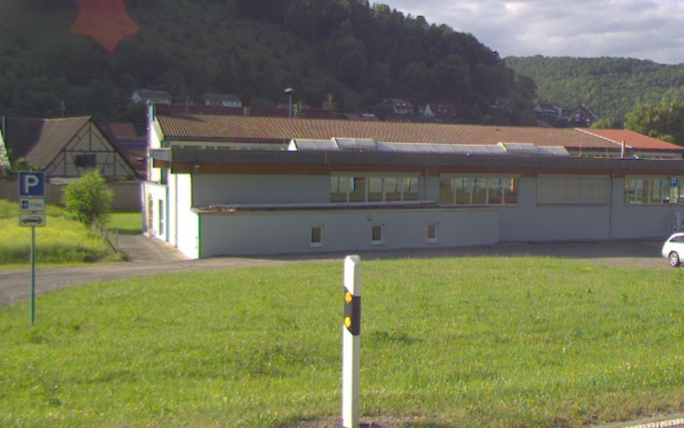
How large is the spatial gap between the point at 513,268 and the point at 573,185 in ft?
76.7

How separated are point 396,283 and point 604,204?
3108cm

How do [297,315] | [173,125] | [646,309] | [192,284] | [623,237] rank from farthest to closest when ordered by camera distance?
[173,125], [623,237], [192,284], [297,315], [646,309]

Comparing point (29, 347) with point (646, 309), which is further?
point (646, 309)

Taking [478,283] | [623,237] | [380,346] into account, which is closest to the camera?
[380,346]

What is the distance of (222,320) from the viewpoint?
46.9ft

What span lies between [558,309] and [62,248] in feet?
90.2

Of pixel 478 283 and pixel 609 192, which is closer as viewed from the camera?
pixel 478 283

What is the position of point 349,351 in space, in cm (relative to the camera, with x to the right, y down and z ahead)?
(13, 172, 1093)

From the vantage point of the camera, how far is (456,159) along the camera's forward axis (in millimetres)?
44998

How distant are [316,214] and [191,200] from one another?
19.8 feet

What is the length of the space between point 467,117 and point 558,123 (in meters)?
8.85

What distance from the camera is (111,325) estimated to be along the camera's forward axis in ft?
46.0

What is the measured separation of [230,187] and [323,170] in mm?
4647

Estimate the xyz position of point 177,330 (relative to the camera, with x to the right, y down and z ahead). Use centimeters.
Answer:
(-233, 164, 1262)

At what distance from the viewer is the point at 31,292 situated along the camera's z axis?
71.6ft

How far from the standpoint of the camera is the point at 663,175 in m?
48.6

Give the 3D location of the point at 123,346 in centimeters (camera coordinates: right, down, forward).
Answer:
(-269, 161, 1107)

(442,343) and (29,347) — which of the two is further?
(442,343)

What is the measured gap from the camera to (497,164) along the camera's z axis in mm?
45722

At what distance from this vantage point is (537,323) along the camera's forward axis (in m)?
13.1

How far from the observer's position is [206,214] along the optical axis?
38592mm

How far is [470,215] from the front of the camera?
43.7 metres
